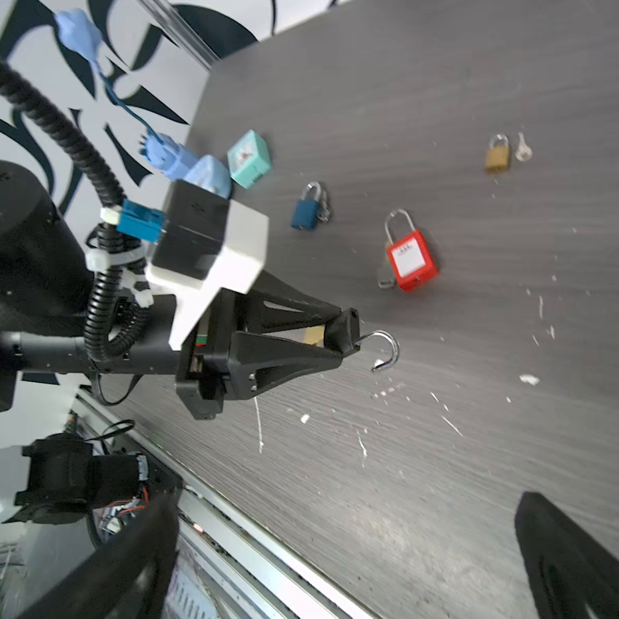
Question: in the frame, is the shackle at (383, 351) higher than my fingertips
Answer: yes

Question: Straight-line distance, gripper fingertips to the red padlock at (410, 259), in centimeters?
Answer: 27.4 cm

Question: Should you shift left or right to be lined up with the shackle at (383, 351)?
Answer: right

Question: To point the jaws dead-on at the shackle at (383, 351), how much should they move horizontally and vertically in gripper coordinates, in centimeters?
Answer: 3.6 cm right; 10.5 cm down

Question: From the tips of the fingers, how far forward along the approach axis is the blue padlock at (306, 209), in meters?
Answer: 0.404 m

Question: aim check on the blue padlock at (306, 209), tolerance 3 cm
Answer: no

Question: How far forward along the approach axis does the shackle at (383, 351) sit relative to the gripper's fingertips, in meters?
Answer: 0.238 m

